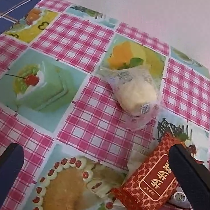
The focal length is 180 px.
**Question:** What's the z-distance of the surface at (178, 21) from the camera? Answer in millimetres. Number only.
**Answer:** 314

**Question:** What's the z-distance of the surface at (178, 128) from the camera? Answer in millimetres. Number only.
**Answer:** 265

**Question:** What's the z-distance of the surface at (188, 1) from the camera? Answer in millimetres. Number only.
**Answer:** 274

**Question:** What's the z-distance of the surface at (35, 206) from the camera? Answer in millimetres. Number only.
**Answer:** 158

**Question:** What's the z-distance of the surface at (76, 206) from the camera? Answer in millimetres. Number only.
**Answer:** 172

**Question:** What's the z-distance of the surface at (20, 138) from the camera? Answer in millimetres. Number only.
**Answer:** 193

